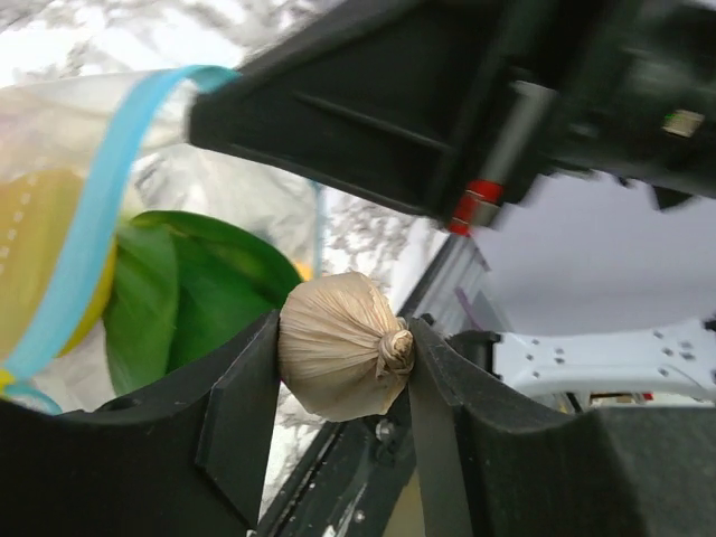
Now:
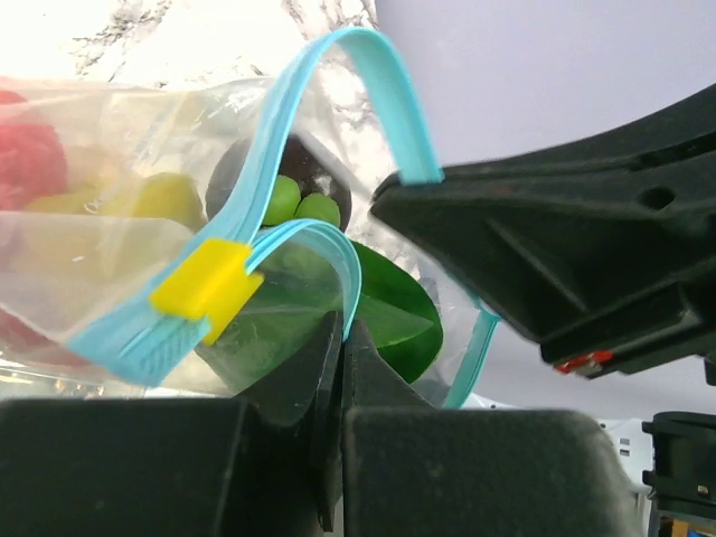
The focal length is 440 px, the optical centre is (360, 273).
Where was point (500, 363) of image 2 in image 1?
[564, 295]
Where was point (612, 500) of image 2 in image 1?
on the gripper
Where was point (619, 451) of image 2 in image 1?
[677, 354]
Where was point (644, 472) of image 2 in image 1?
[713, 370]
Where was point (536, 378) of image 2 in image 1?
[608, 301]
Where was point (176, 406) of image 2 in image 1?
on the gripper
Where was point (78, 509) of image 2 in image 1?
on the gripper
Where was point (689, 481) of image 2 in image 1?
out of view
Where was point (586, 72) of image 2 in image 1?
out of view
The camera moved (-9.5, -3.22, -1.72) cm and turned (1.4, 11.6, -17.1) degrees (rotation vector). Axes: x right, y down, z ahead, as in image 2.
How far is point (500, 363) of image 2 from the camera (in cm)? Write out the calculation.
Same point in image 1: (564, 295)
Lens distortion: small
With the camera's turn undone = (564, 295) rotated by (-1.4, -11.6, 17.1) degrees = (450, 347)
Parallax in x = 450 − 500 = -50 px
Pixels from centre = 450 − 360 = 90 px
Depth = (focal length × move right − pixels from centre × move ahead) ÷ parallax = (440 × (-9.5) − 90 × (-1.72)) ÷ (-50) = (-4180 − (-154.8)) ÷ (-50) = -4025.2 ÷ (-50) = 80.5 cm
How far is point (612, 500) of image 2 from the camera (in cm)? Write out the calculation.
Same point in image 1: it moves with the camera, so can't triangulate
Estimated depth ≈ 2.9 cm
